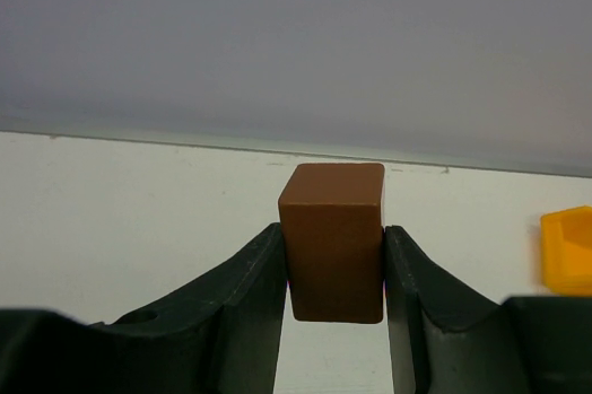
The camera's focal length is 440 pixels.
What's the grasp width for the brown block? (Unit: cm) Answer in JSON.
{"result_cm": 2.9}
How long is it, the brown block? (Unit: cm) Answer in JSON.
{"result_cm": 5.1}
